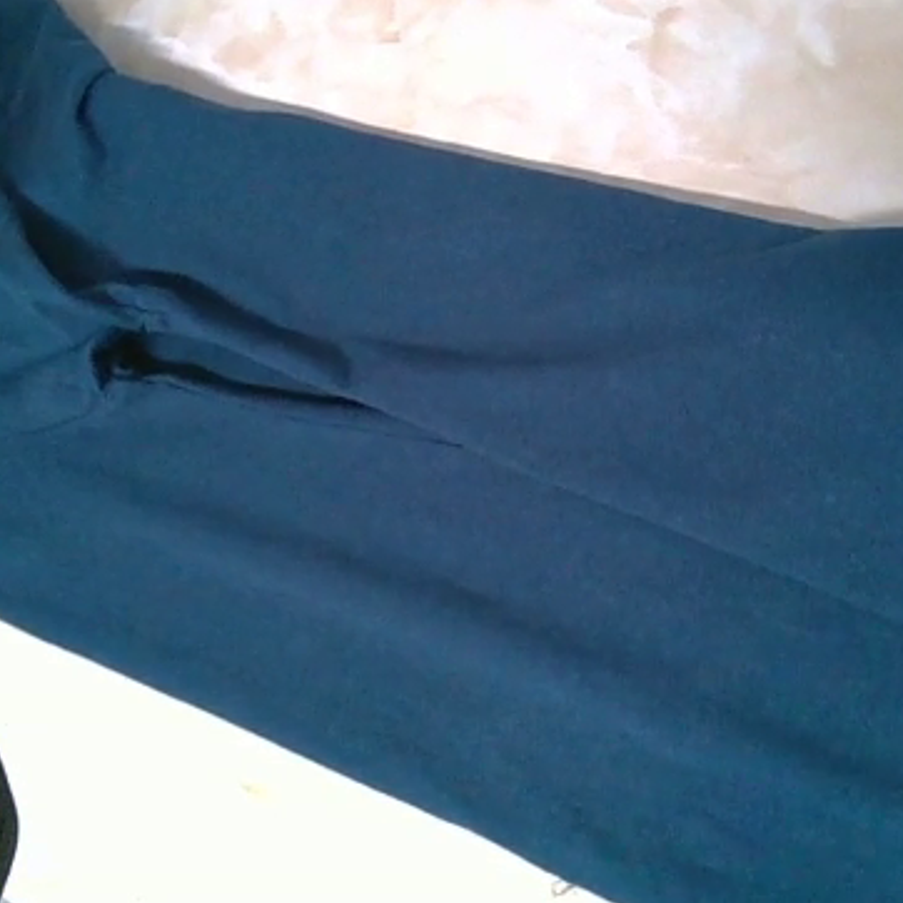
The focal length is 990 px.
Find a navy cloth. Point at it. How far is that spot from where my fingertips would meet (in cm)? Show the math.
Where the fingertips would meet: at (493, 785), depth ~ 9.3 cm
Navy cloth: at (649, 535), depth ~ 27.8 cm
Ahead = object depth - fingertip depth = 27.8 - 9.3 = 18.5 cm
Right of the fingertips ~ 4.5 cm
Down from the fingertips ~ -0.1 cm
Distance = sqrt(ahead**2 + right**2 + down**2) = sqrt(18.5**2 + 4.5**2 + (-0.1)**2) = 19.0 cm
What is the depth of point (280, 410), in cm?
33.9
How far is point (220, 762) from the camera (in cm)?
33.3
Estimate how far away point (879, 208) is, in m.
0.270
